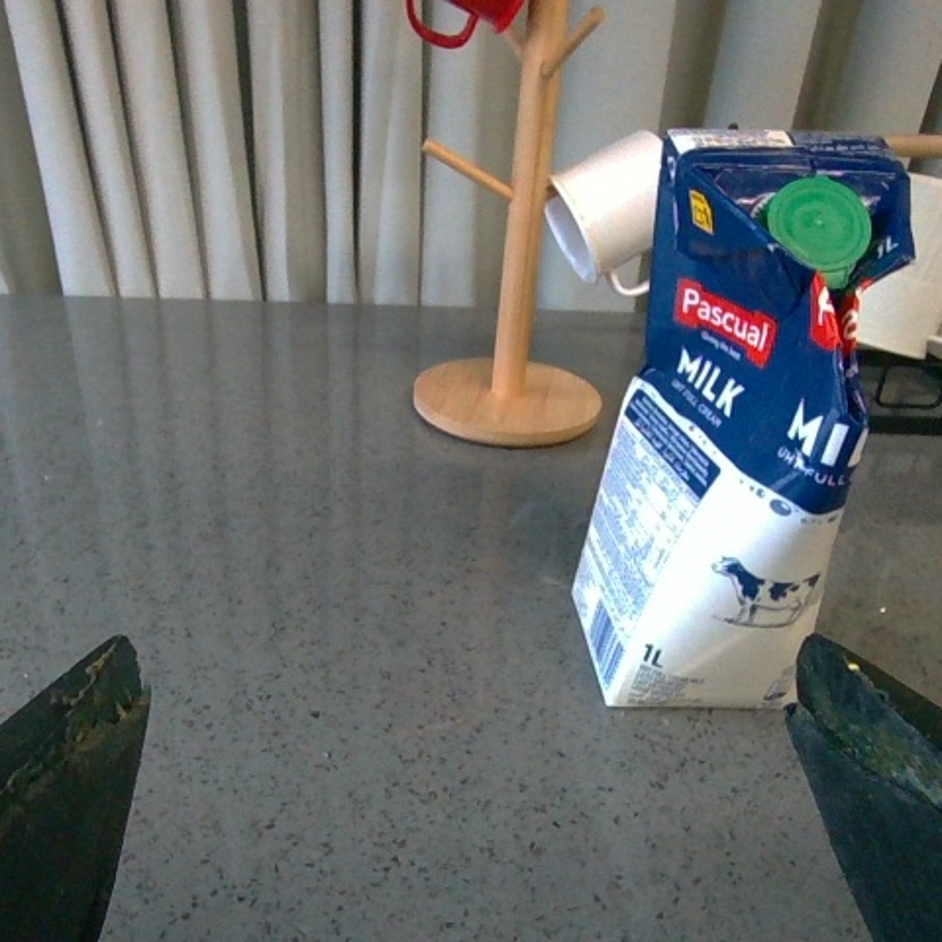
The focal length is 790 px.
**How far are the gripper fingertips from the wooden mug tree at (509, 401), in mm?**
Looks like 436 mm.

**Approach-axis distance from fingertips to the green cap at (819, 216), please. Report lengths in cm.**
Estimated 15.0 cm.

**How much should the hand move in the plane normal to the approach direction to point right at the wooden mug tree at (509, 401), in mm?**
Go 75 mm right and 146 mm down.

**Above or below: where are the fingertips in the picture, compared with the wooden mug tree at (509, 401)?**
In the picture, the fingertips are below the wooden mug tree at (509, 401).

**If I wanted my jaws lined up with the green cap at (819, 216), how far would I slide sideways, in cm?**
I'd say 11.4 cm right.

